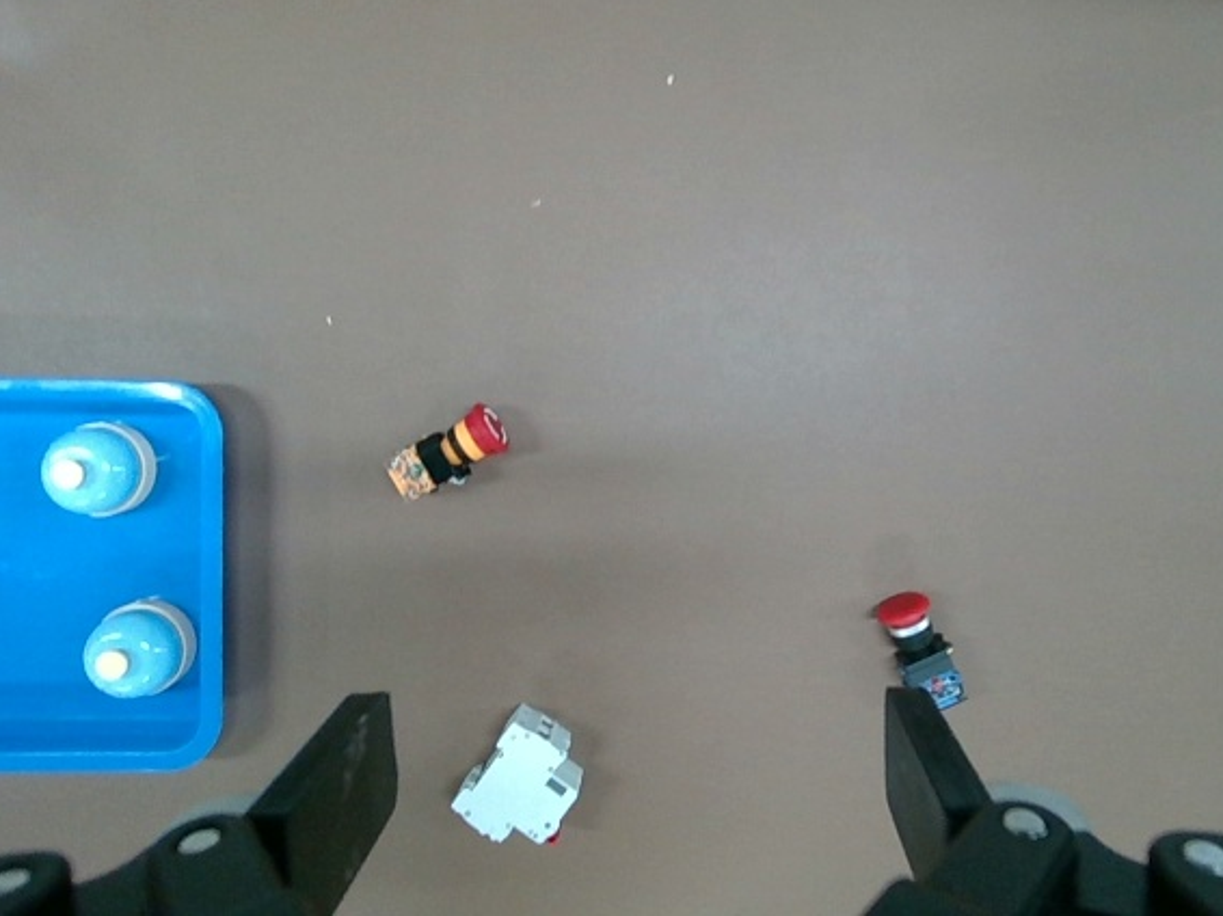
Which half of the picture (right or left) would you mask so that the tray at [68, 564] disappears?
Left.
If you pull the tray at [68, 564] toward the centre of the photo, on which side of it are you, right or left?
Right.
